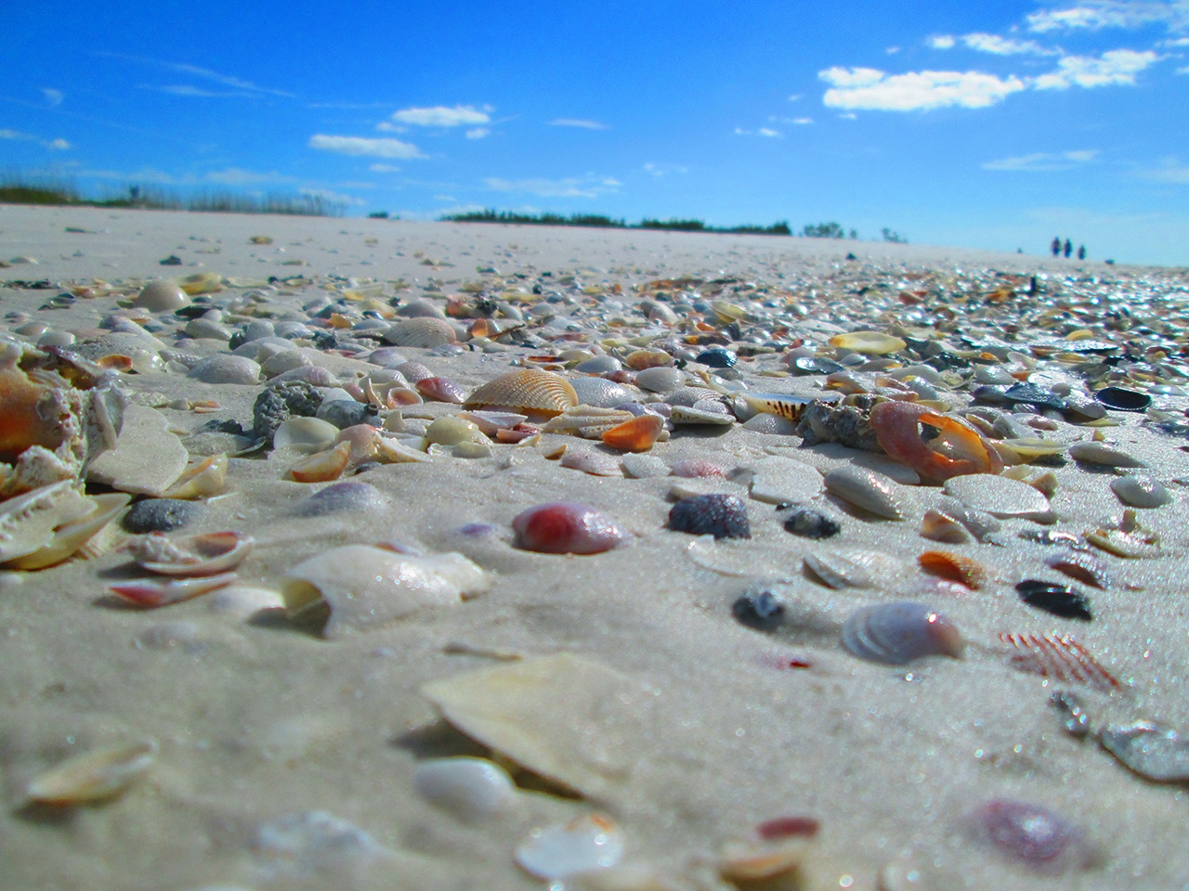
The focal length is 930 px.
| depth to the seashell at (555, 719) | 6.0 in |
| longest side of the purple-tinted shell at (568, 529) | 1.1 in |
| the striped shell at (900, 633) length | 1.0 in |
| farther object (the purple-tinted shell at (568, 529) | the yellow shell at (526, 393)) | The yellow shell |
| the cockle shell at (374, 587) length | 1.6 in |
